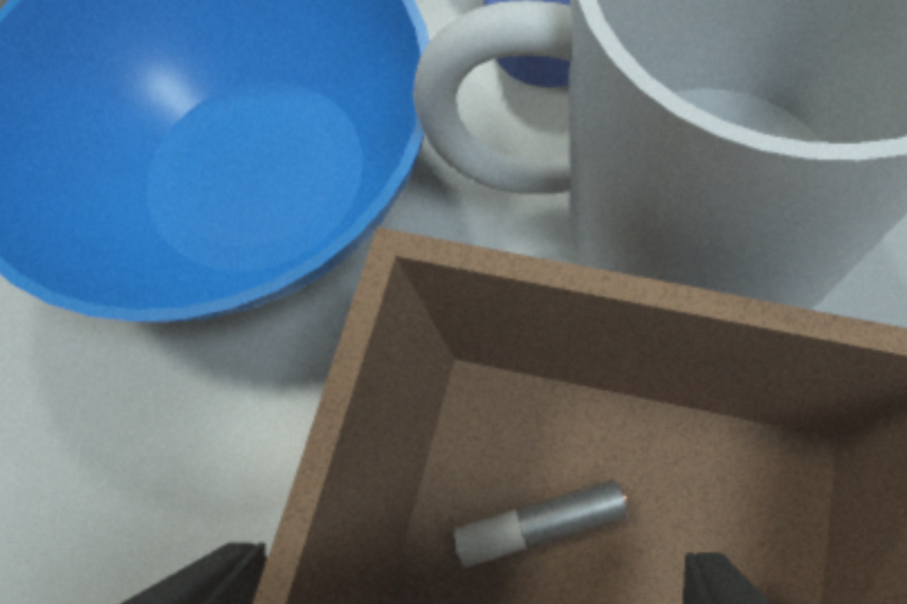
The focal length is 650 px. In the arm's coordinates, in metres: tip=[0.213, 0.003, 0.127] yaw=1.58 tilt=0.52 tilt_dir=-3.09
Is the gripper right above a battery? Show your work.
Battery: pixel (539, 522)
Going straight down, the gripper lands at: (496, 569)
Error right in the picture ≈ 0.011 m
Error up in the picture ≈ 0.012 m
Picture right, in the arm's axes = (cos(yaw), sin(yaw)) = (cos(1.58), sin(1.58)) = (-0.009, 1.000)
Picture up, in the arm's axes = (-sin(yaw), cos(yaw)) = (-1.000, -0.009)
Move = error right · picture right + error up · picture up = 0.011 · (-0.009, 1.000) + 0.012 · (-1.000, -0.009) = (-0.012, 0.011) m
Goal = tip + move = (0.213, 0.003) + (-0.012, 0.011) = (0.201, 0.014) m
Distance to move = √((-0.012)² + 0.011²) = 0.016 m
Lined up (within 0.02 m)? 0.016 < 0.02, so yes
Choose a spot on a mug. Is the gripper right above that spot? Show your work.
Mug: pixel (775, 37)
Going straight down, the gripper lands at: (496, 569)
Error right in the picture ≈ 0.076 m
Error up in the picture ≈ 0.147 m
Picture right, in the arm's axes = (cos(yaw), sin(yaw)) = (cos(1.58), sin(1.58)) = (-0.009, 1.000)
Picture up, in the arm's axes = (-sin(yaw), cos(yaw)) = (-1.000, -0.009)
Move = error right · picture right + error up · picture up = 0.076 · (-0.009, 1.000) + 0.147 · (-1.000, -0.009) = (-0.148, 0.075) m
Goal = tip + move = (0.213, 0.003) + (-0.148, 0.075) = (0.065, 0.078) m
Distance to move = √((-0.148)² + 0.075²) = 0.166 m
Lined up (within 0.02 m)? 0.166 ≥ 0.02, so no
